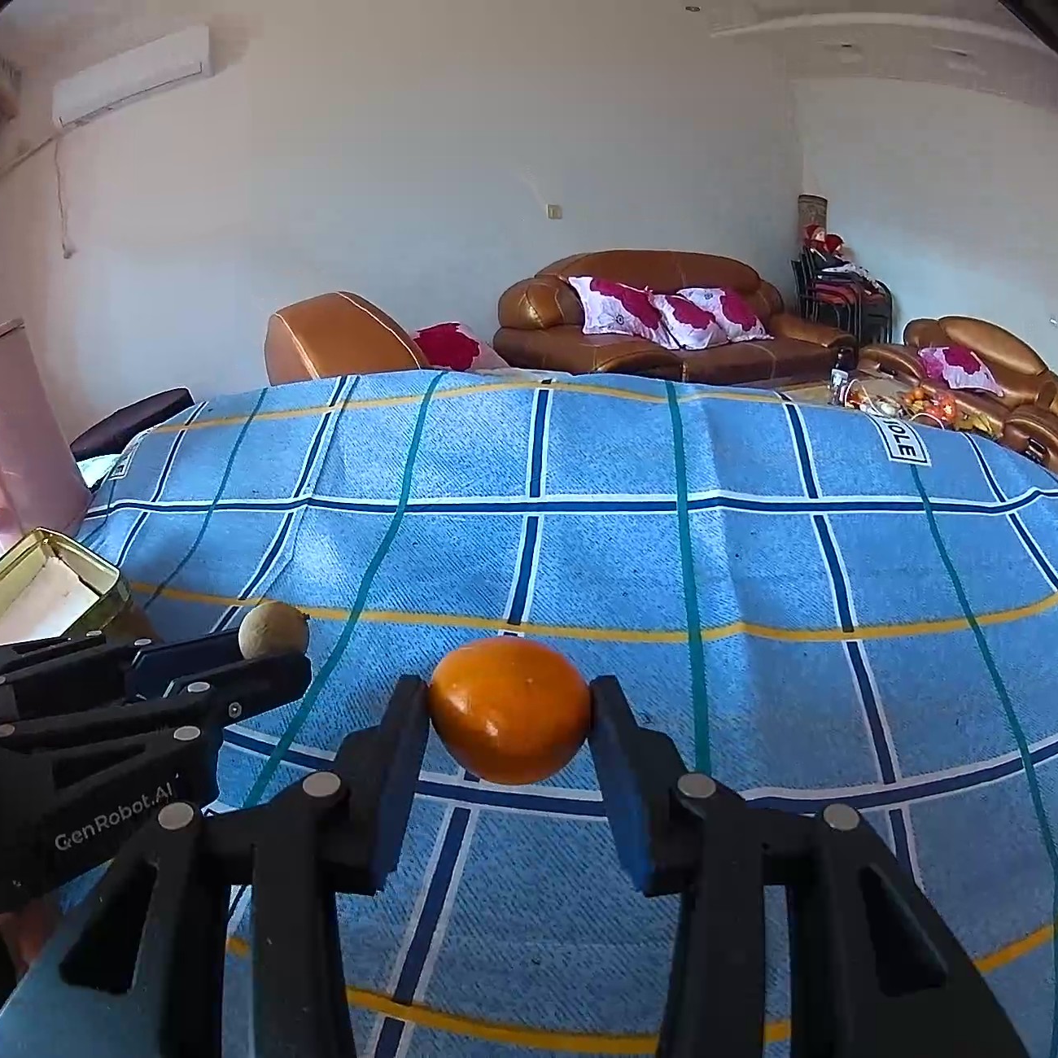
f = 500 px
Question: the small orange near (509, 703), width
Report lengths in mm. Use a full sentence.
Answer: The real width of the small orange near (509, 703) is roughly 32 millimetres.

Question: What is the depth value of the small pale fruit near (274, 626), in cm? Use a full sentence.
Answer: The distance from the camera to the small pale fruit near (274, 626) is 16.4 centimetres.

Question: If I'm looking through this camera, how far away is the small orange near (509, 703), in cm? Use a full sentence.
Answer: Measured from the camera, the small orange near (509, 703) is 9.9 centimetres away.

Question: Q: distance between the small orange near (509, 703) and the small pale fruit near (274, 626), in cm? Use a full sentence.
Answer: The direct distance between the small orange near (509, 703) and the small pale fruit near (274, 626) works out to 10.6 centimetres.

